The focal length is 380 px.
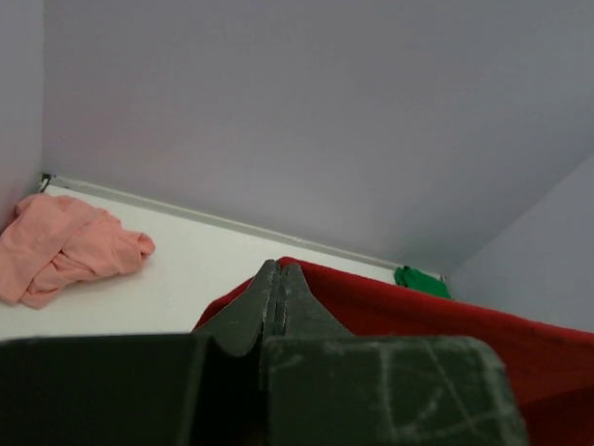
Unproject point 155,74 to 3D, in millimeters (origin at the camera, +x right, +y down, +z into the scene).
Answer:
(-262, -273, 696)

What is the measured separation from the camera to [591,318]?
83.8 centimetres

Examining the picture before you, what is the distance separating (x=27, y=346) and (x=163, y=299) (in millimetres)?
753

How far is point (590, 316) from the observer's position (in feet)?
2.76

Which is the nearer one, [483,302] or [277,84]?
[277,84]

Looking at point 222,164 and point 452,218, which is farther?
point 452,218

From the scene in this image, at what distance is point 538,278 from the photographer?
0.97 meters

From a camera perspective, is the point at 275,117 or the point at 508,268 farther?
the point at 508,268

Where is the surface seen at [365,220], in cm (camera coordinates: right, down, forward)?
(18.5, -0.6, 102.0)

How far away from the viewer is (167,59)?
67.9 centimetres

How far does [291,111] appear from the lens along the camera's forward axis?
772mm

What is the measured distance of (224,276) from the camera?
2.758 ft

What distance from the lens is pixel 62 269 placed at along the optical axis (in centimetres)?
63.4

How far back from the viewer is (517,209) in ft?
3.41

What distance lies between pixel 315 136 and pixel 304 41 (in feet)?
0.66

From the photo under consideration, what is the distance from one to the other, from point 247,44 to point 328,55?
0.15 metres

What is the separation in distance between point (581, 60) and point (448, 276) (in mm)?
712

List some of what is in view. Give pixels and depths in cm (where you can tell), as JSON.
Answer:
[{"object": "pale salmon-pink t-shirt", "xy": [59, 247], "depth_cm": 65.1}, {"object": "red t-shirt", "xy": [451, 326]}]
